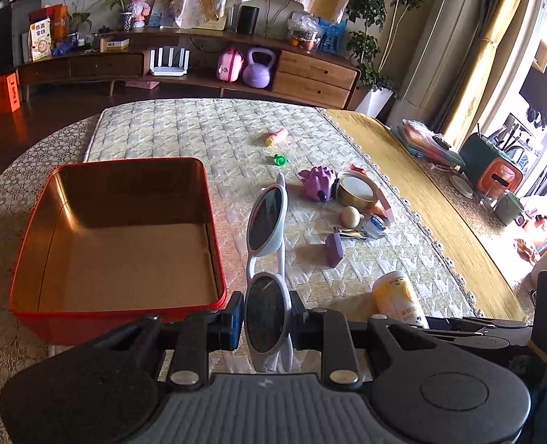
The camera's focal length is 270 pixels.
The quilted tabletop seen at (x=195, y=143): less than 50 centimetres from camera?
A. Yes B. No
A.
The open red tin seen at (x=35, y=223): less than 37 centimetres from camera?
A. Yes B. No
A.
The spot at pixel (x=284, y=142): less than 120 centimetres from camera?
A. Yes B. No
A.
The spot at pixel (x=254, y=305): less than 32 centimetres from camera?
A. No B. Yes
B.
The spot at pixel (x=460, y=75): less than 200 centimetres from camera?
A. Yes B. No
A.
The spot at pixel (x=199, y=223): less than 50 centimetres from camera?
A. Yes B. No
A.
